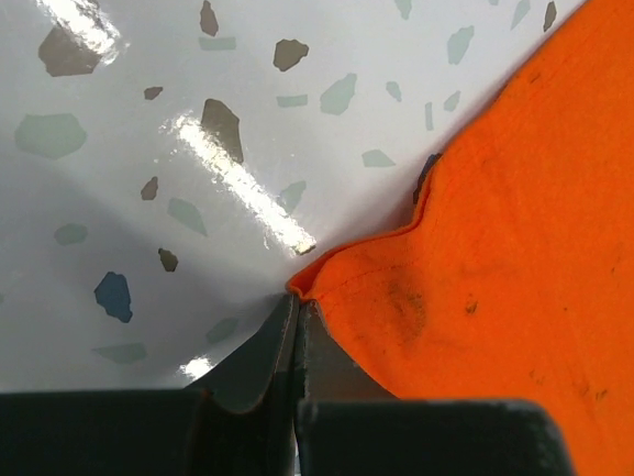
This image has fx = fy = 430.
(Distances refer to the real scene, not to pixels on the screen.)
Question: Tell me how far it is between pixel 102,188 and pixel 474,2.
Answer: Just about 147 millimetres.

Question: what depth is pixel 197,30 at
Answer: Maybe 117 millimetres.

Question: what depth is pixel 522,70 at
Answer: I'd estimate 179 millimetres.

